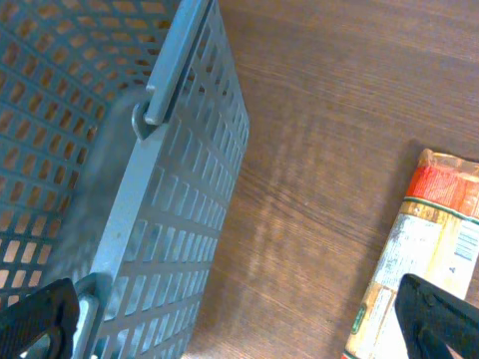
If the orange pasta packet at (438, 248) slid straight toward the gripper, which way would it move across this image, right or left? left
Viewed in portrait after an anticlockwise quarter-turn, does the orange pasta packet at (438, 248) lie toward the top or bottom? top
